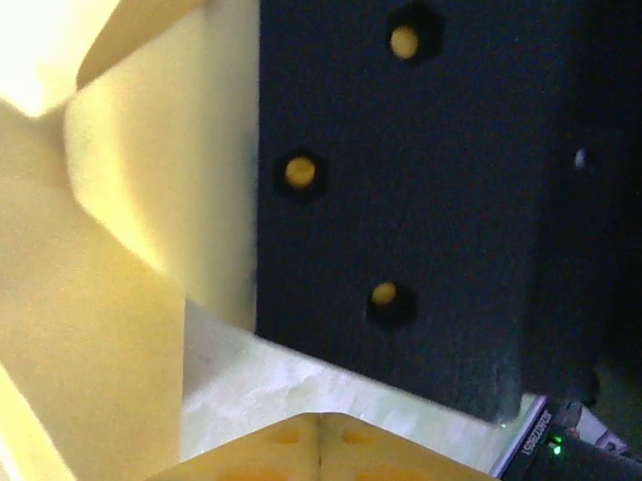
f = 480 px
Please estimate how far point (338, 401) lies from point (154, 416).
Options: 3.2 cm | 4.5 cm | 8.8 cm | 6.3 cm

6.3 cm

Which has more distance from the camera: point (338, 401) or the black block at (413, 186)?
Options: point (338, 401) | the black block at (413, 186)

point (338, 401)

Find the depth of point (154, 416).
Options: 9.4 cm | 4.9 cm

9.4 cm

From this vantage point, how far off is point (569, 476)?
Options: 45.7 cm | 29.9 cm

29.9 cm

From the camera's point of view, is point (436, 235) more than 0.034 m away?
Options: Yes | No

Yes

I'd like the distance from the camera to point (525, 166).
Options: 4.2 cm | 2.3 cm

4.2 cm

